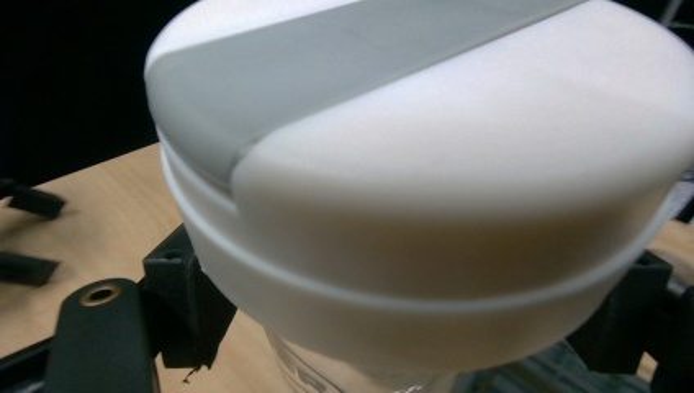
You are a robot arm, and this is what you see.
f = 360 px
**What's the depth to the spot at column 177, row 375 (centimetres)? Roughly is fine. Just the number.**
23

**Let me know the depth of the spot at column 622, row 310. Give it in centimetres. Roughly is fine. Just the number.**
7

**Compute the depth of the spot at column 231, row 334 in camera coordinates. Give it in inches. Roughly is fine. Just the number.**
10

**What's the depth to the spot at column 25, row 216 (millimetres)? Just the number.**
356

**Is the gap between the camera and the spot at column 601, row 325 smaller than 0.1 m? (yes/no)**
yes

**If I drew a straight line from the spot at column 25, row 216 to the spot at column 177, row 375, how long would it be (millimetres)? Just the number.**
264

